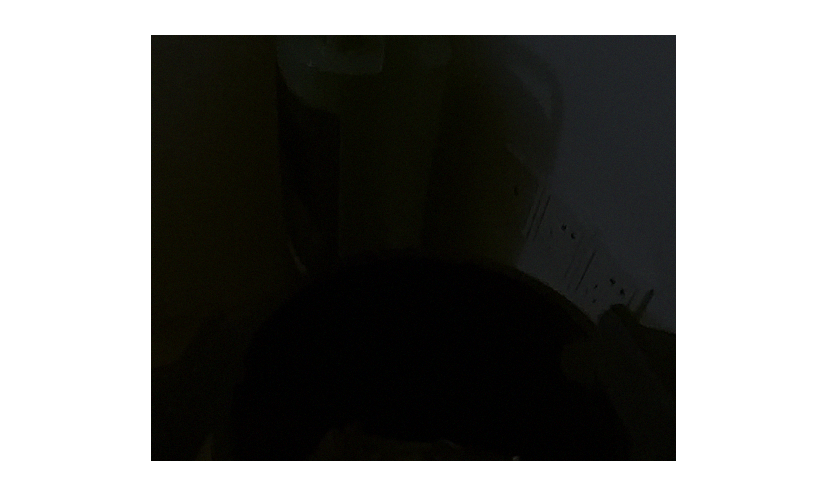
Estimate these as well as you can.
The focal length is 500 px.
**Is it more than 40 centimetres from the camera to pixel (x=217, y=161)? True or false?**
true

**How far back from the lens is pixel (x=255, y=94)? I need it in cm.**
64.7

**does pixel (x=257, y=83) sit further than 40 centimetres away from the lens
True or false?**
true

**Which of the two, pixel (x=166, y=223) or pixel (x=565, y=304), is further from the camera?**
pixel (x=166, y=223)

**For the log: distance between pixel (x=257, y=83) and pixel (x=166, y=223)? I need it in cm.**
28.1

